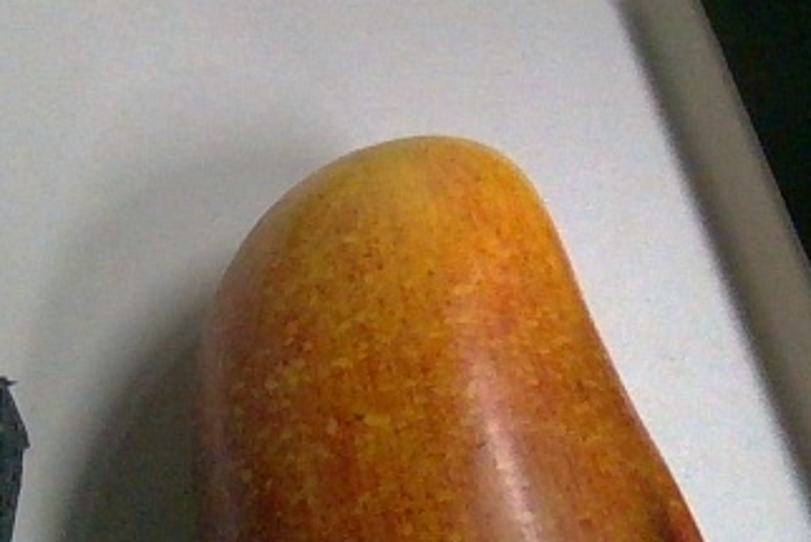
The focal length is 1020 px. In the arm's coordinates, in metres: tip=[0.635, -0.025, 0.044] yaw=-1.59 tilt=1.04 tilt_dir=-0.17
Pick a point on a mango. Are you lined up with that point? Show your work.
Mango: pixel (457, 457)
Spot straight below the gripper: (423, 436)
Error right in the image ≈ 0.003 m
Error up in the image ≈ -0.002 m
Image right, in the arm's axes = (cos(yaw), sin(yaw)) = (cos(-1.59), sin(-1.59)) = (-0.019, -1.000)
Image up, in the arm's axes = (-sin(yaw), cos(yaw)) = (1.000, -0.019)
Move = error right × image right + error up × image up = 0.003 × (-0.019, -1.000) + (-0.002) × (1.000, -0.019) = (-0.002, -0.003) m
New position = tip + move = (0.635, -0.025) + (-0.002, -0.003) = (0.633, -0.028) m
Length of the move = √((-0.002)² + (-0.003)²) = 0.004 m
Lined up (within 0.02 m)? 0.004 < 0.02, so yes
